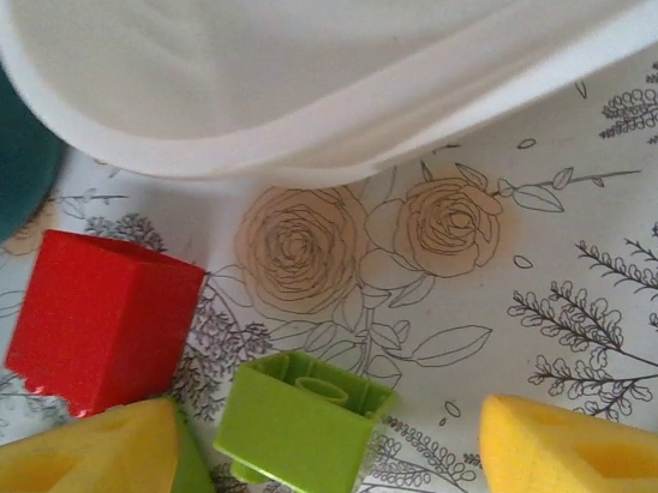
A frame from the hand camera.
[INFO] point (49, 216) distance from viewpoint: 16.1 centimeters.
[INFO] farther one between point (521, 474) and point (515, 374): Point (515, 374).
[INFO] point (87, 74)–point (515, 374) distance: 11.6 centimeters.
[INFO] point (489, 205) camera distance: 11.9 centimeters.
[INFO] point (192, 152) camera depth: 7.0 centimeters.
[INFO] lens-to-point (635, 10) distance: 6.0 centimeters.
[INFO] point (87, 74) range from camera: 9.1 centimeters.
